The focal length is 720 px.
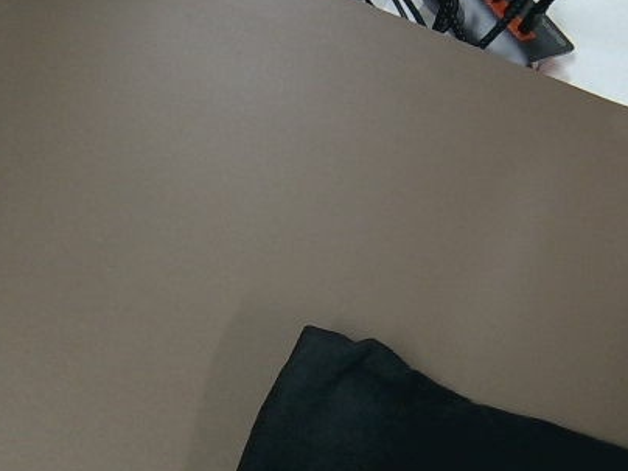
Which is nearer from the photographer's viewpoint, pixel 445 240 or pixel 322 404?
pixel 322 404

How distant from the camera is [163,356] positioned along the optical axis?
30.5 cm

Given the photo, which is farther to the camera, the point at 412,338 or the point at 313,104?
the point at 313,104

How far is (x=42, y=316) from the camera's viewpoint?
308mm

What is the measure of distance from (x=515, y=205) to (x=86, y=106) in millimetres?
214

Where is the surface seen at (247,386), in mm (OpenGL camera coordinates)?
(-27, -63, -302)

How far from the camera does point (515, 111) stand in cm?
38.0

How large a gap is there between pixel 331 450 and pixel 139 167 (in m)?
0.158

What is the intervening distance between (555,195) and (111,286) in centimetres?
21.8

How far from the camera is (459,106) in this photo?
37.9 cm

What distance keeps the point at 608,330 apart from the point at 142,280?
213 millimetres

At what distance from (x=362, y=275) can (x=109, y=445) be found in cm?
12.9

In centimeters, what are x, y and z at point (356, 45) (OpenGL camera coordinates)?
(2.3, 10.1, -39.0)

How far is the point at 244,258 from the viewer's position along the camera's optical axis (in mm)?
330

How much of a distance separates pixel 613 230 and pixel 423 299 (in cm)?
10.7

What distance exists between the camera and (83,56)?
1.213 ft

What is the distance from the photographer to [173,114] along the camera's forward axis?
360 millimetres

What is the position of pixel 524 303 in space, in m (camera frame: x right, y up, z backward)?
(0.098, -0.032, -0.332)

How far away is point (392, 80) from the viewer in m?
0.382

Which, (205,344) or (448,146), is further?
(448,146)

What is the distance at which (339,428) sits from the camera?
29.4 cm
